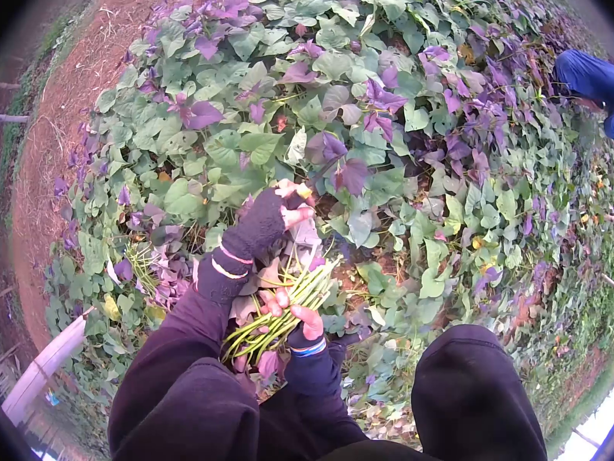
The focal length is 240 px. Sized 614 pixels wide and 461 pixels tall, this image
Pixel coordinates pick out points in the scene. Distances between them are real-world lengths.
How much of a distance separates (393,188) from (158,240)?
832 mm

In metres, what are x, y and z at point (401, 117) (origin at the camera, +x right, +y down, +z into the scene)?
(0.354, -0.432, 0.773)

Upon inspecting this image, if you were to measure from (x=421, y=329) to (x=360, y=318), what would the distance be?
25.0cm

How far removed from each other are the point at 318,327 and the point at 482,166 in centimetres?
88.9

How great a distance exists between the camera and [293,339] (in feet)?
1.21

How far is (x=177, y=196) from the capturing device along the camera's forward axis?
1.871ft

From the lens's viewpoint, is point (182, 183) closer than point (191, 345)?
No

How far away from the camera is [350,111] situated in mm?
526

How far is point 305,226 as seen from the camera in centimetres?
43.1

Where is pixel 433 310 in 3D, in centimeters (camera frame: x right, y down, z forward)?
(51.6, 32.6, 82.3)

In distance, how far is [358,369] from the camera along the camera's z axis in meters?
0.99

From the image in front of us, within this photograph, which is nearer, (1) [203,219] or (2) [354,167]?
(2) [354,167]

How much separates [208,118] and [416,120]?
2.184ft

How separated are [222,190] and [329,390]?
0.50 m

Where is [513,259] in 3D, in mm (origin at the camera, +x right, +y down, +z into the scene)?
(935, 125, 758)

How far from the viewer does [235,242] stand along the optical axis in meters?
0.32

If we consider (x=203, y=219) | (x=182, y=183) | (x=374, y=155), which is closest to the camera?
(x=182, y=183)

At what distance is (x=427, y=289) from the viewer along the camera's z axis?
74.4 cm

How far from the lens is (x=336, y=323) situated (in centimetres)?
90.3

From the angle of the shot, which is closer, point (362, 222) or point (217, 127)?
point (217, 127)

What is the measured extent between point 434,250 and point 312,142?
58.3 cm

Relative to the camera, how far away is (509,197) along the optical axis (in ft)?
2.33

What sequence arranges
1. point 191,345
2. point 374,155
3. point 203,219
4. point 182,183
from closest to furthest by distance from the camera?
point 191,345, point 182,183, point 374,155, point 203,219
